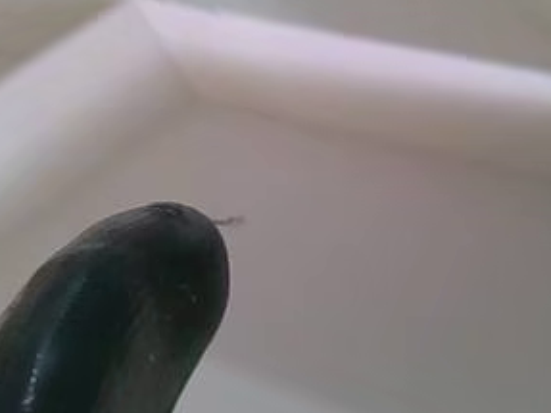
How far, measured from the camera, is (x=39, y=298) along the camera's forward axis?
7.1 centimetres

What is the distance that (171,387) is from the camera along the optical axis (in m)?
0.086

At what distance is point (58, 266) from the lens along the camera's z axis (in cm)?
7.8

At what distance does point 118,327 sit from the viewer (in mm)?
70

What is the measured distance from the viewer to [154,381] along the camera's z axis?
0.257 ft
